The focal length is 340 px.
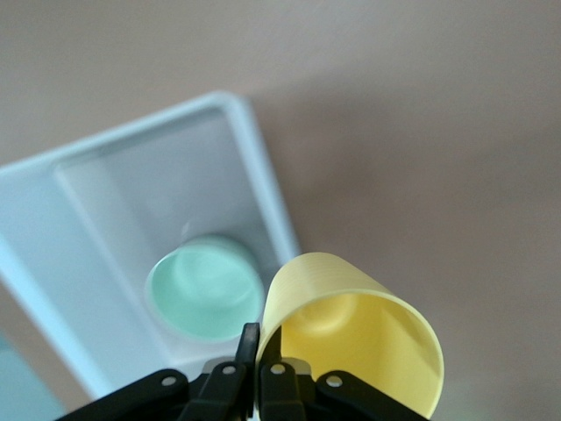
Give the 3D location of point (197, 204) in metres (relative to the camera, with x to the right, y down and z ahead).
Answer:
(-0.092, -0.010, 0.365)

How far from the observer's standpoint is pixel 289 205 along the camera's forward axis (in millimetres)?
362

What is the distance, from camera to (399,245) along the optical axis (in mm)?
377

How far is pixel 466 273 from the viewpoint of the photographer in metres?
0.389

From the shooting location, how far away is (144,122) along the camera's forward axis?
0.330 m

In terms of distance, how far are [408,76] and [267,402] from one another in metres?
0.296

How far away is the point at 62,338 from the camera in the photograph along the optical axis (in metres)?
0.404

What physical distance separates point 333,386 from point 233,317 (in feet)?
1.080

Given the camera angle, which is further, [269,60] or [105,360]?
[105,360]

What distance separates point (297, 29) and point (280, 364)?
10.71 inches

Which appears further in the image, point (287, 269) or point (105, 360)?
point (105, 360)

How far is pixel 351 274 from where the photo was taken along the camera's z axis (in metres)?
0.168

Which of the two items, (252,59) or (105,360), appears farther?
(105,360)

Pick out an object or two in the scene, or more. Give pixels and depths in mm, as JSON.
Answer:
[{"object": "bowl", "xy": [205, 286], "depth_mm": 411}]

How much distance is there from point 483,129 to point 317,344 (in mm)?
254

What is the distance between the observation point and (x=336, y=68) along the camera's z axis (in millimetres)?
302

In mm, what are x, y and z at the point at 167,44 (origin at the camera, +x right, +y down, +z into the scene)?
(-102, -151, 299)

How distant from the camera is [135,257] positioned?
0.400 metres
